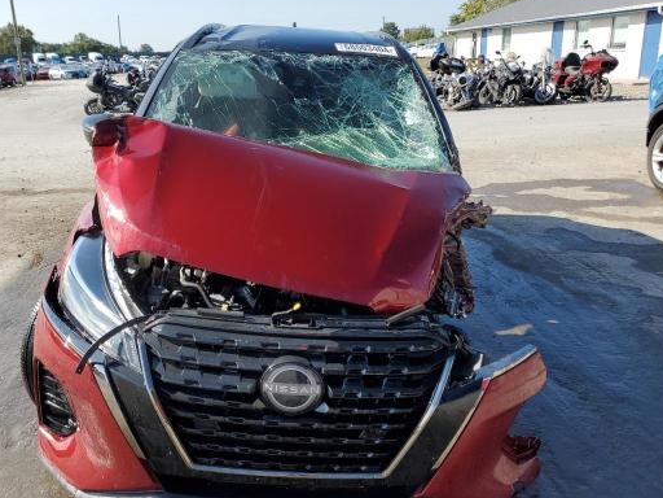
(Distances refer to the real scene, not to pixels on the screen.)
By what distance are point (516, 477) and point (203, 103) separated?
98.0 inches

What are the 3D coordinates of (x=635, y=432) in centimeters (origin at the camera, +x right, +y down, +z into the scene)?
(145, 88, 317)

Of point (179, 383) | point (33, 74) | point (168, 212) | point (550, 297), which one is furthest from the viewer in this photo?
point (33, 74)

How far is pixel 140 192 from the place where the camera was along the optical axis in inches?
95.9

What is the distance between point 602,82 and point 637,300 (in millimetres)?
19145

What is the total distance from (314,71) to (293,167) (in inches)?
54.6

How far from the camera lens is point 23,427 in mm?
3018

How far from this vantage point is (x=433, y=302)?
2487mm

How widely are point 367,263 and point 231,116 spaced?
5.57 ft

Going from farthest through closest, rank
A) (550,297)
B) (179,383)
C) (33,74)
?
1. (33,74)
2. (550,297)
3. (179,383)

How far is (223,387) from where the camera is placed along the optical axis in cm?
195

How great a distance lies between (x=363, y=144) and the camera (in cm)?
362

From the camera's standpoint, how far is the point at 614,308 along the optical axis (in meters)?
4.65

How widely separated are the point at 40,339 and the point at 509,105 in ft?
66.3

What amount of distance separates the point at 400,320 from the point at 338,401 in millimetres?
330

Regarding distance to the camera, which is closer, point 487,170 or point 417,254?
point 417,254

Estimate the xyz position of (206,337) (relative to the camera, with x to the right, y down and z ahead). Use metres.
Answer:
(-0.38, 0.27, 1.96)

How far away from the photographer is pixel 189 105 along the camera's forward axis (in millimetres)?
3580

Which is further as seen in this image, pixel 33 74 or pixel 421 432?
pixel 33 74

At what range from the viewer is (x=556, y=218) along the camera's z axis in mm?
7058

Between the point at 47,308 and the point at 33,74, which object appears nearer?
the point at 47,308

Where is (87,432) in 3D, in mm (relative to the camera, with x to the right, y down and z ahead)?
(-792, 594, 2084)

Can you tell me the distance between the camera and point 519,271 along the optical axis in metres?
5.33
